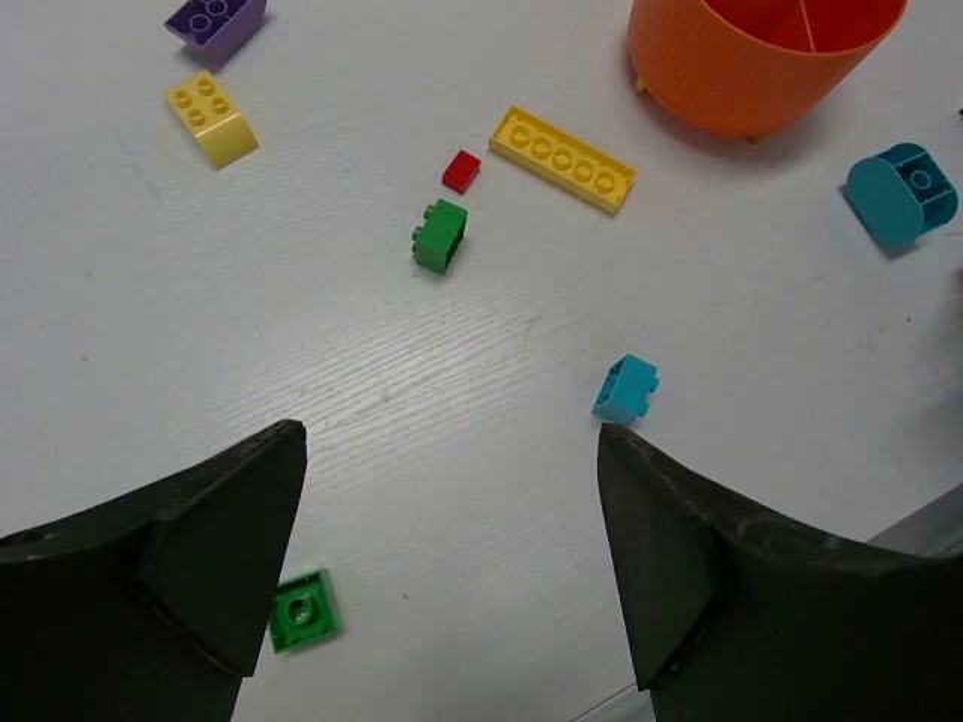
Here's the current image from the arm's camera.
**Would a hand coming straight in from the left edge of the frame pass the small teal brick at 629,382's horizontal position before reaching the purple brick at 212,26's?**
No.

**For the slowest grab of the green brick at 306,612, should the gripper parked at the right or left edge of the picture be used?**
Right.

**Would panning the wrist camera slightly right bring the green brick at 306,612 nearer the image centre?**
No.

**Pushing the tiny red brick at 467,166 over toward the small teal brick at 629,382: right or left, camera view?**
Right.

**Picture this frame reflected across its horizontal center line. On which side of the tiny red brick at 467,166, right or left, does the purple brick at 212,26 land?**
Left.

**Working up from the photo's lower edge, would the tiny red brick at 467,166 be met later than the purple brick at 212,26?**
No.

